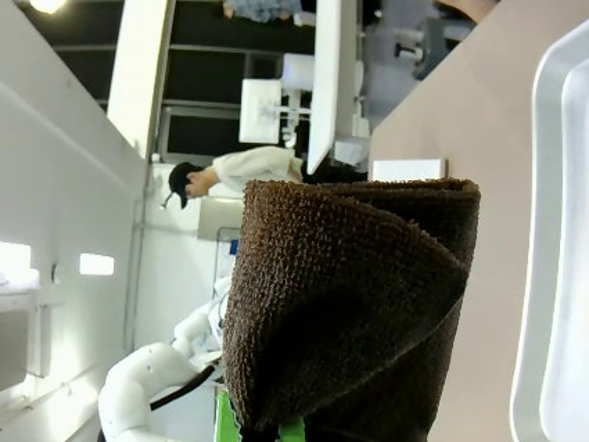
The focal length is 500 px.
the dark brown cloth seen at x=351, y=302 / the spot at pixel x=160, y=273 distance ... 5.7m
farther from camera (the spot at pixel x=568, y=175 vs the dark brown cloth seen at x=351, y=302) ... the spot at pixel x=568, y=175
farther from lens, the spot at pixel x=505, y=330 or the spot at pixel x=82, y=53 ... the spot at pixel x=82, y=53
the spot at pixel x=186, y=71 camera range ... 5.7m
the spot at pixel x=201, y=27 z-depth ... 5.7m
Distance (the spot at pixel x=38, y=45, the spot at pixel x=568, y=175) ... 3.4m
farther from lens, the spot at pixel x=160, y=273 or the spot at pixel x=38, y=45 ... the spot at pixel x=160, y=273
